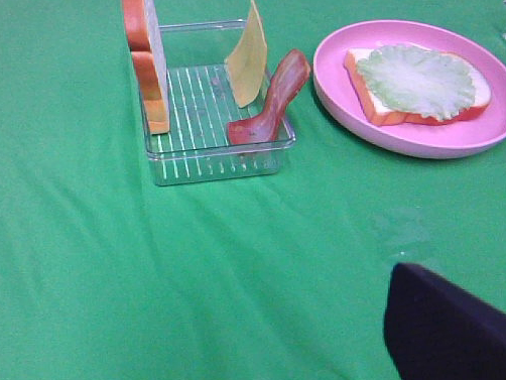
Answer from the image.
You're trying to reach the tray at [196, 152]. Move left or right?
Hmm, right.
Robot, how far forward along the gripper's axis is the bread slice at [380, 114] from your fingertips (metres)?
0.378 m along the approach axis.
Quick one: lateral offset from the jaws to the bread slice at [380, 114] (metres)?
It comes to 0.198 m to the right.
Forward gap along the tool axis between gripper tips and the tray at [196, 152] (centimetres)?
Roughly 31.3 cm ahead of the tips.
